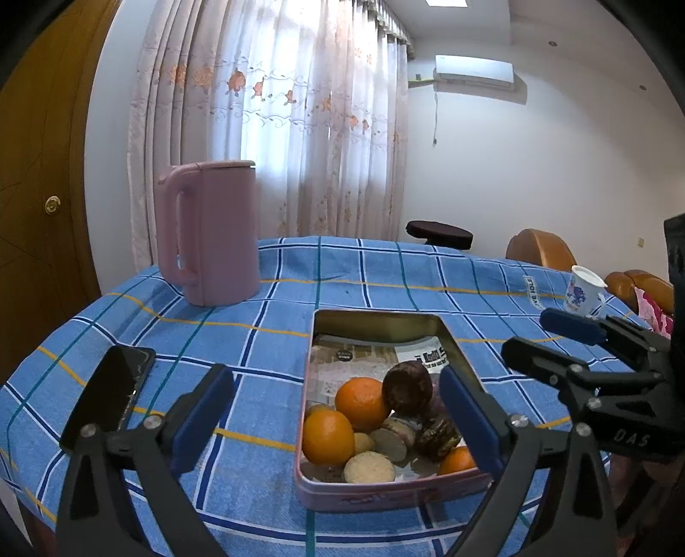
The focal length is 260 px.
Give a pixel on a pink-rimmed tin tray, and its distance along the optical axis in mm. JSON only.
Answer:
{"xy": [377, 317], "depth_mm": 297}

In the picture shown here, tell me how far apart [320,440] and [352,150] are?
1851mm

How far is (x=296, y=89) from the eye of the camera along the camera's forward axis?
1.053 meters

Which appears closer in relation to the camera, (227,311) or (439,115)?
(227,311)

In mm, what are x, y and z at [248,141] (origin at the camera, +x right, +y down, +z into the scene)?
(-385, -670, 974)

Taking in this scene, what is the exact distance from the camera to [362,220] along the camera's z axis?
2.011 meters

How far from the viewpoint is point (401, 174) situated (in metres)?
2.315

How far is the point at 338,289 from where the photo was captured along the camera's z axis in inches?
17.54

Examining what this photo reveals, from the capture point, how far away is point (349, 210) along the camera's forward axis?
1.806 m

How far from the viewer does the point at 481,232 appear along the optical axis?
2.281 meters

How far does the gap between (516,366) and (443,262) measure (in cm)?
40.2

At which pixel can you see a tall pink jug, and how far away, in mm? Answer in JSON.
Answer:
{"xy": [213, 231], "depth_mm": 333}

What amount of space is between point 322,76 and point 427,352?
155.4 centimetres

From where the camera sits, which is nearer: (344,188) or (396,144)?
(344,188)

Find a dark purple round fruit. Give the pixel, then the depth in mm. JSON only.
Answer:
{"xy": [407, 387], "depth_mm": 170}

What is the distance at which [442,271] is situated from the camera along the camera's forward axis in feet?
1.575

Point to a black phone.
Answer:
(109,393)

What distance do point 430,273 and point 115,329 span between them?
1.741ft

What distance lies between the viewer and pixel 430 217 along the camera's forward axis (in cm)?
249.5

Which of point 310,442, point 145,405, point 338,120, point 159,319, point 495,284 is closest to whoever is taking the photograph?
point 310,442

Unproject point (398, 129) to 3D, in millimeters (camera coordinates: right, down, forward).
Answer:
(597, -1541, 2072)
